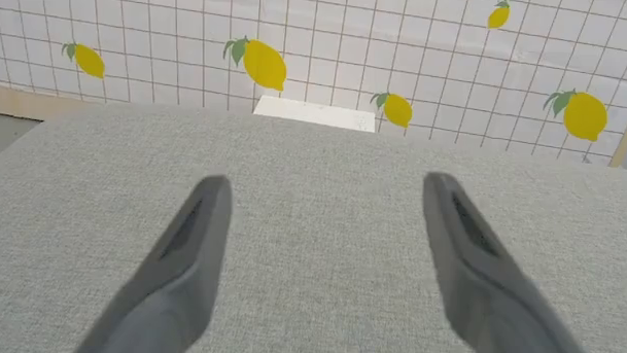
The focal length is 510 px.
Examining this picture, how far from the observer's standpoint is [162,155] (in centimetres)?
37.3

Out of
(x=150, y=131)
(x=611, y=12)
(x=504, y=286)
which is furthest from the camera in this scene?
(x=611, y=12)

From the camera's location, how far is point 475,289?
87 mm

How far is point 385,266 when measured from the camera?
0.28 m

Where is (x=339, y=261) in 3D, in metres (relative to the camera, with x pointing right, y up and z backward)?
(0.014, -0.047, -0.283)

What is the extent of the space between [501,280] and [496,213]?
0.27 metres

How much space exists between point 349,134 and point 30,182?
0.24 m

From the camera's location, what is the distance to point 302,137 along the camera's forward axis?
409 mm

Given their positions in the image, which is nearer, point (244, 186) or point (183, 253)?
point (183, 253)

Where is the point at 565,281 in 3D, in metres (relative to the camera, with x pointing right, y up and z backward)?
(0.141, -0.059, -0.287)

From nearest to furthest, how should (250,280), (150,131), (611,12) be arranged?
(250,280), (150,131), (611,12)

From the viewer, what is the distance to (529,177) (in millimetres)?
390

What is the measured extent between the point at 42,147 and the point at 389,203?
26.7 centimetres

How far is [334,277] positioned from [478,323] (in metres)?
0.19

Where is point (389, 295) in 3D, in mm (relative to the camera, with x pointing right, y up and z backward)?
(39, -61, -265)

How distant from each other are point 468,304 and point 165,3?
2.919 feet

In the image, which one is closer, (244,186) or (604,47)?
(244,186)

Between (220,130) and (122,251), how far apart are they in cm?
15.7

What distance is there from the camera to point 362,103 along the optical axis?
93.3 cm

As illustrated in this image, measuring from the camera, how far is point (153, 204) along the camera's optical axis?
32.0 cm

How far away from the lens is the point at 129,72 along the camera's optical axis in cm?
94.6

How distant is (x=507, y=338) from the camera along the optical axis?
7.7cm

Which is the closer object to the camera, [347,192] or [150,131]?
[347,192]
